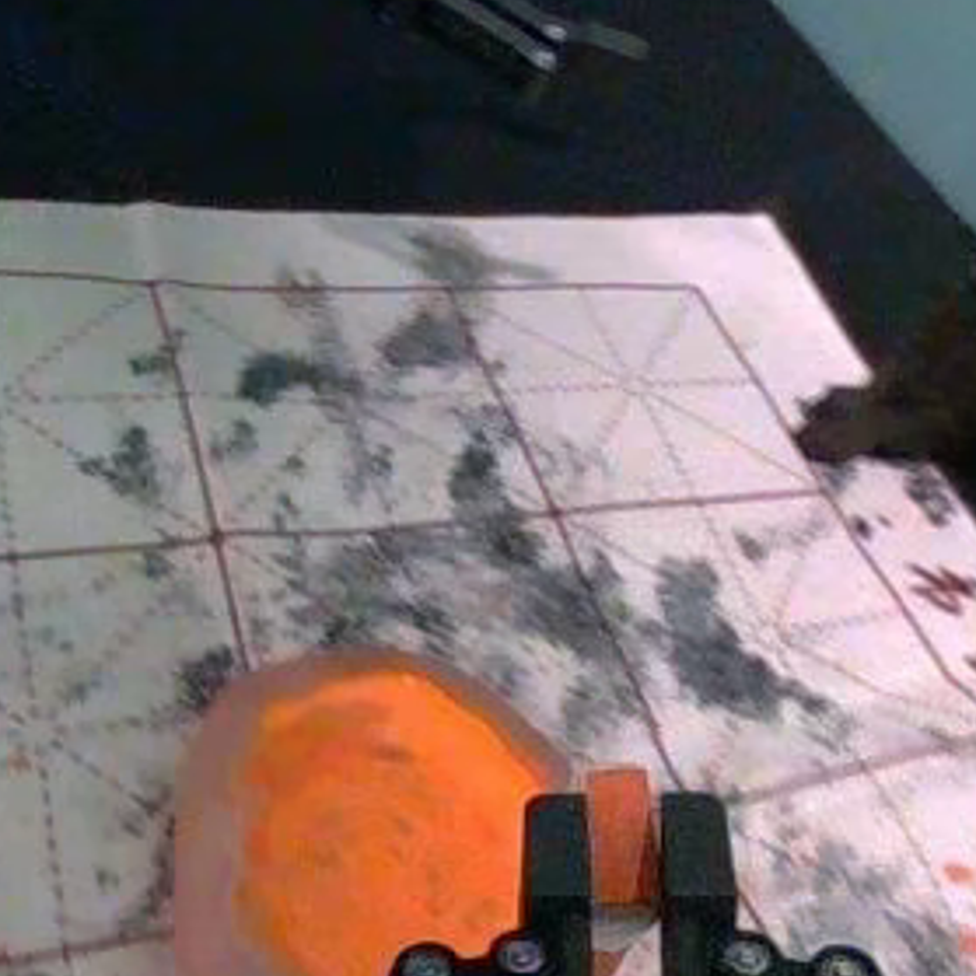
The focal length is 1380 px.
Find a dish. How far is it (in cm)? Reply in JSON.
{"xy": [225, 963], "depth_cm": 26.4}
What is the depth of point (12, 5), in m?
0.500
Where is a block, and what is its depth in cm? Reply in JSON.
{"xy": [620, 837], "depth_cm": 15.5}
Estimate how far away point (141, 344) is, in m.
0.396
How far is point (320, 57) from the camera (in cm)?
54.1
